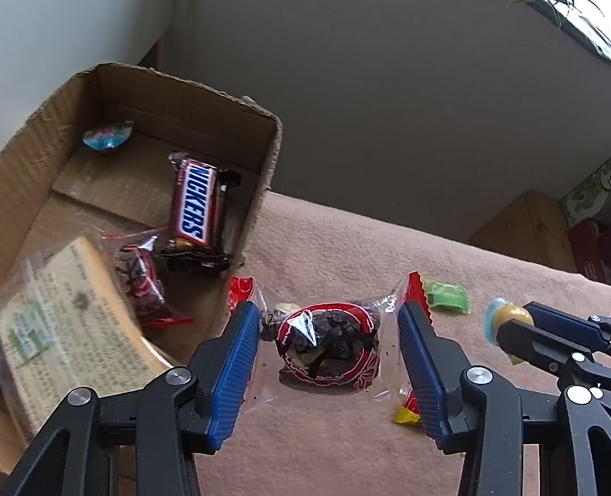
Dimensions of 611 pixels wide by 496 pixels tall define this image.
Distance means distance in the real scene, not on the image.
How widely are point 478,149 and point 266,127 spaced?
0.68 metres

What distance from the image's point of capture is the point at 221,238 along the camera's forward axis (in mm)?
218

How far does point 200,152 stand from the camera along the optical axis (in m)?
0.27

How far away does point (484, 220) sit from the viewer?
0.98 metres

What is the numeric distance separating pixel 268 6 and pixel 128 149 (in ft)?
1.38

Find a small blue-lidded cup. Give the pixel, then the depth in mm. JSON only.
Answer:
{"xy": [109, 138], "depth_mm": 220}

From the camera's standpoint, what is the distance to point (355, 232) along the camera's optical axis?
279 millimetres

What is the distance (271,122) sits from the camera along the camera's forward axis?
0.741ft

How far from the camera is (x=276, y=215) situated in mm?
266

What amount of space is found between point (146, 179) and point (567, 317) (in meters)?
0.30

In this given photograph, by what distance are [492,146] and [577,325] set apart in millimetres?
694

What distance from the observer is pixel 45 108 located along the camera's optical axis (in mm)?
178

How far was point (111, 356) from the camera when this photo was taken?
0.412 ft

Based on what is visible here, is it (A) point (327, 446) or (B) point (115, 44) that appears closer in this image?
(A) point (327, 446)

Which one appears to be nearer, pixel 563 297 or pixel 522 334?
pixel 522 334

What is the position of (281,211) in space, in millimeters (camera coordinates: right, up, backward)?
(-19, 28, -268)

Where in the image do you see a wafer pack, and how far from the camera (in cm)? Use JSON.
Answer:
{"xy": [75, 325], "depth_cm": 13.3}

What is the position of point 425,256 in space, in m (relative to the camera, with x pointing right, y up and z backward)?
(0.104, -0.008, -0.289)

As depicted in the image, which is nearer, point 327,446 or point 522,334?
point 522,334
